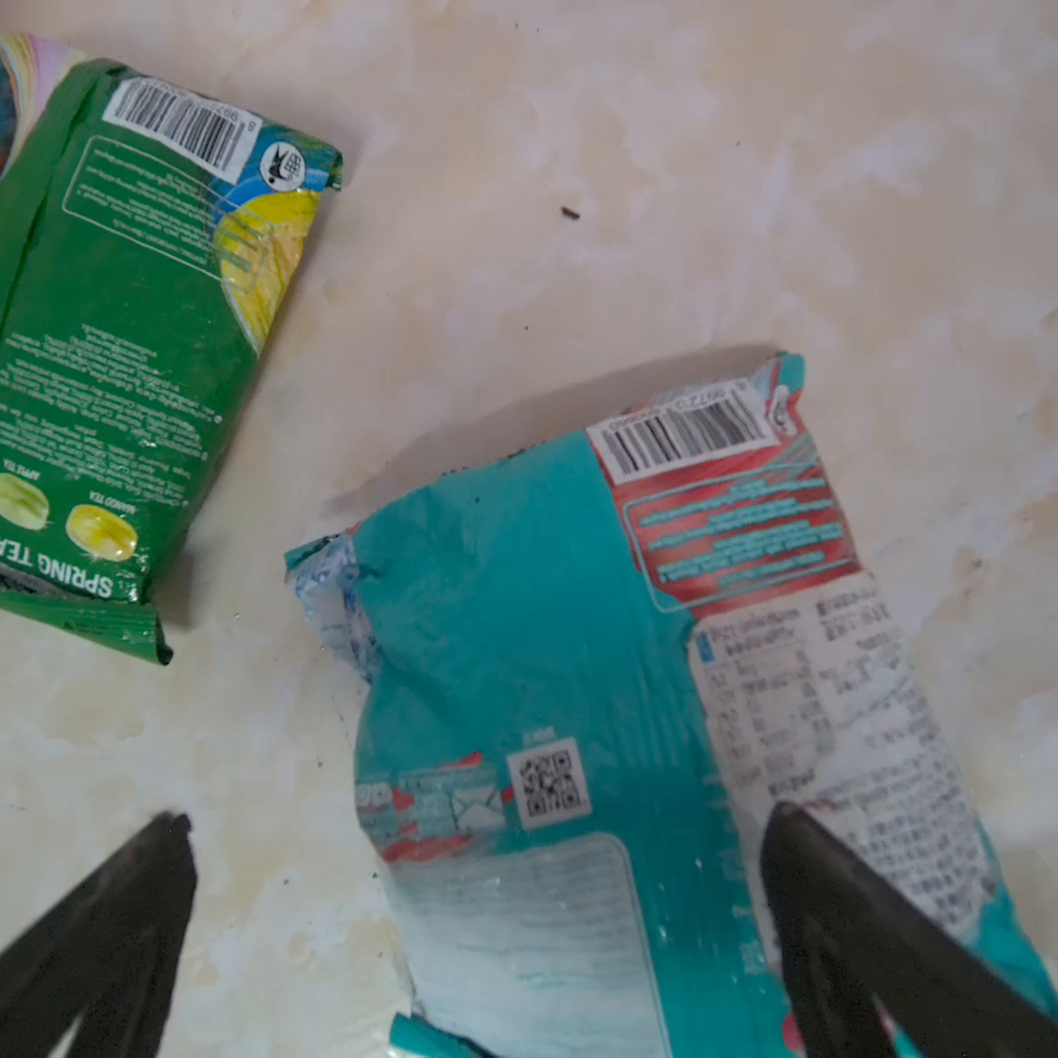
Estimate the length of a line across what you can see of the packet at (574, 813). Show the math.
Actual size ≈ 10.5 cm
Opposite edges: (386, 883), (918, 686)
Apparent size = √((918 − 386)² + (883 − 686)²) = 567 px
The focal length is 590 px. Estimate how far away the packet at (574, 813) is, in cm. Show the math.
Distance from the camera = focal length × actual size ÷ apparent size = 590 × 10.5 ÷ 567 = 10.9 cm
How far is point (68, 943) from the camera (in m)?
0.07
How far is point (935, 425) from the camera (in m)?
0.14
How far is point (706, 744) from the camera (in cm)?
10.2
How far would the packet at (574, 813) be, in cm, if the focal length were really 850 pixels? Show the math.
Distance from the camera = focal length × actual size ÷ apparent size = 850 × 10.5 ÷ 567 = 15.7 cm
